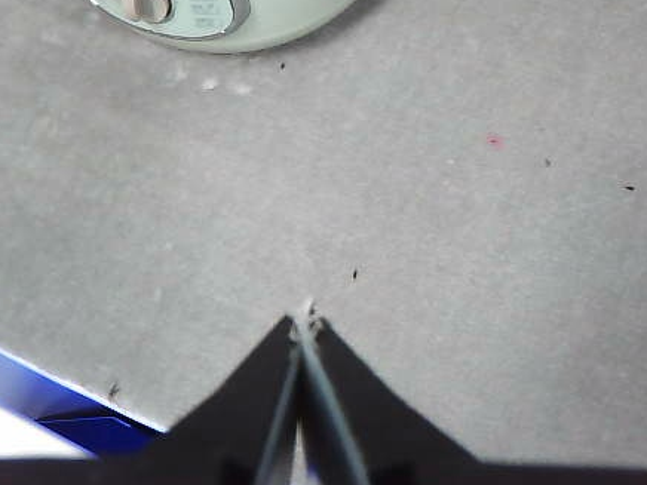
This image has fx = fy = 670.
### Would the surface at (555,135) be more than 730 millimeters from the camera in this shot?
No

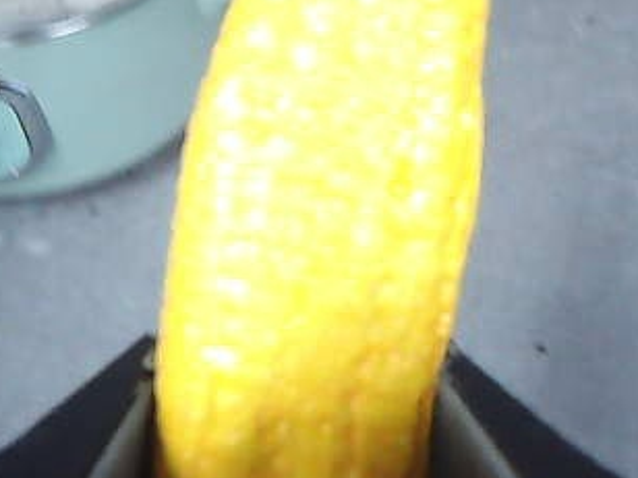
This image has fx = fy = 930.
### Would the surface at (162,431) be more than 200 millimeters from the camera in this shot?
No

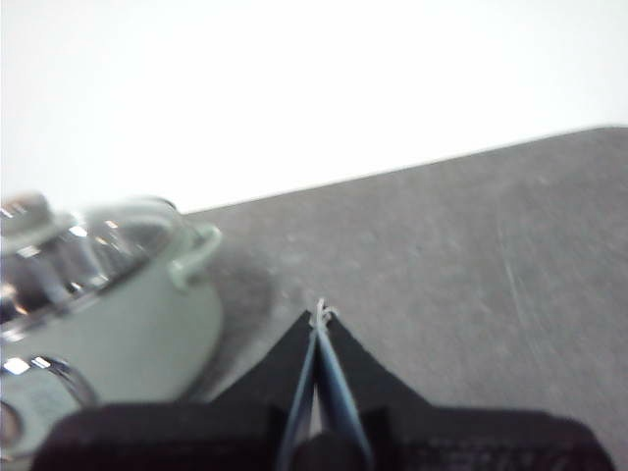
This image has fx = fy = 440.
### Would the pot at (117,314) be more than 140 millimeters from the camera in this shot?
Yes

